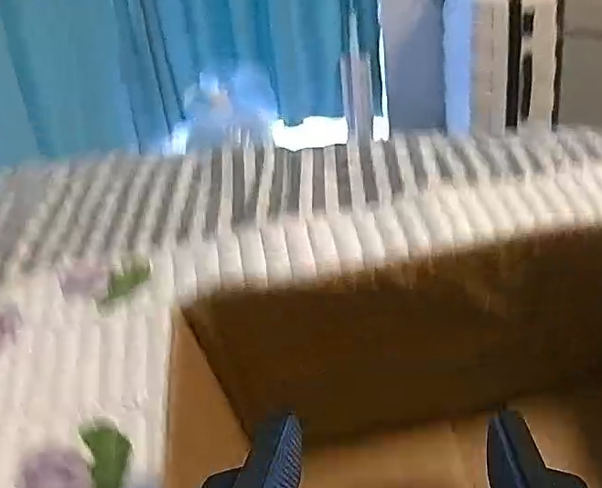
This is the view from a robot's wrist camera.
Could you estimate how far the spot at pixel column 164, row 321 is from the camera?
321 mm or so.
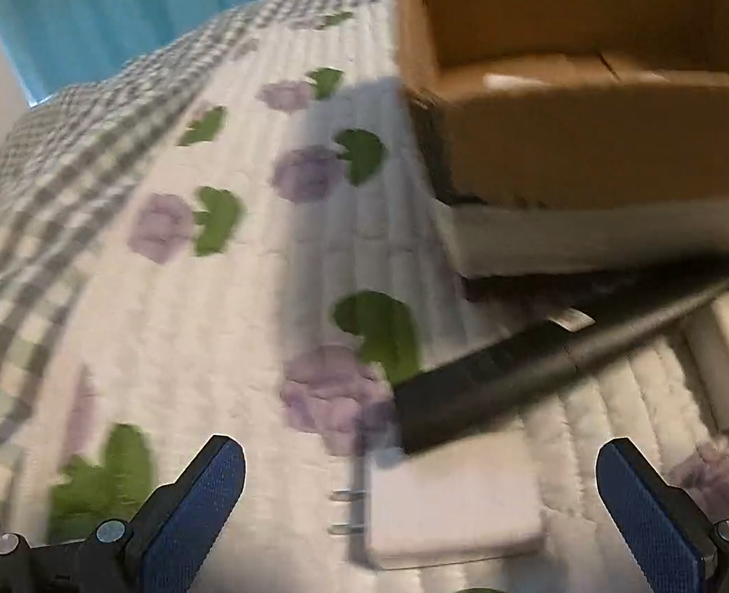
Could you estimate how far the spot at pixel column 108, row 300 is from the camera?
141 mm or so.
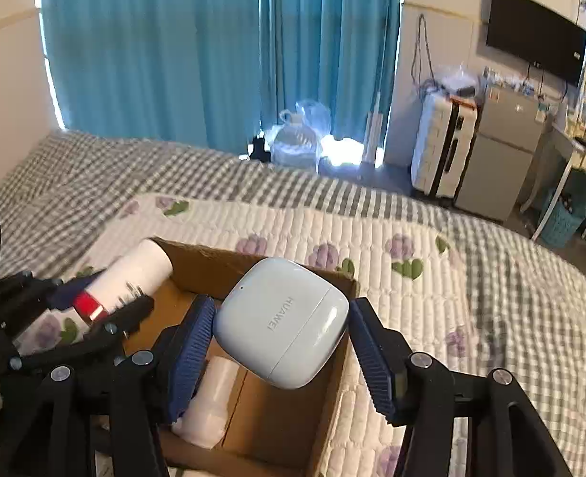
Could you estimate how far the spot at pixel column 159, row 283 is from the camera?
192 mm or so.
